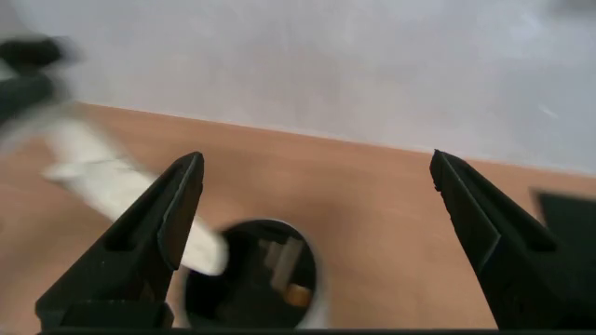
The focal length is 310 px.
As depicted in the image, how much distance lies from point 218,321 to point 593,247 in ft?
2.031

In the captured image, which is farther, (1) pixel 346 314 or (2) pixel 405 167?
(2) pixel 405 167

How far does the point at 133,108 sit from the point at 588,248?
1187 mm

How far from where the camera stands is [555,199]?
58.3 cm

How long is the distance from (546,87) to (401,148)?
27.4 centimetres

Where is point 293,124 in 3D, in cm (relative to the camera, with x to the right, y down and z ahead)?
(-0.5, -10.9, 78.1)

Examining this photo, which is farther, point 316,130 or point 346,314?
point 316,130

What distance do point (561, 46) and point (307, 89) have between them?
1.460 feet

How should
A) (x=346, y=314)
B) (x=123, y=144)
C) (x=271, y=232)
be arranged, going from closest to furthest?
(x=271, y=232), (x=346, y=314), (x=123, y=144)

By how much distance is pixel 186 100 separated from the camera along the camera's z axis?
873 mm

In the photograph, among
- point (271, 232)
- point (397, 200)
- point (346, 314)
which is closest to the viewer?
point (271, 232)

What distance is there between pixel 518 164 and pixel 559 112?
0.428 feet

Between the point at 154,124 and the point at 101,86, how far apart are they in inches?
9.33

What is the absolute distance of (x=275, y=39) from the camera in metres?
0.639

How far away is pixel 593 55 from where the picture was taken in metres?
0.457

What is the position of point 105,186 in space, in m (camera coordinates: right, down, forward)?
(-0.128, 0.013, 0.204)

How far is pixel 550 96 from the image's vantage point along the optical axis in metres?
0.514

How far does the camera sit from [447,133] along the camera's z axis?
24.80 inches

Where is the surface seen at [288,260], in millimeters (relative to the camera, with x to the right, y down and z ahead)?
(-8, 101, 329)

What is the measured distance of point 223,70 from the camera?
0.743 m

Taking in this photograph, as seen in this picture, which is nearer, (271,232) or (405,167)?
(271,232)

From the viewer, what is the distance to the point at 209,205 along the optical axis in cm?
67.1

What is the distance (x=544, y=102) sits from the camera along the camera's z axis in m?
0.525
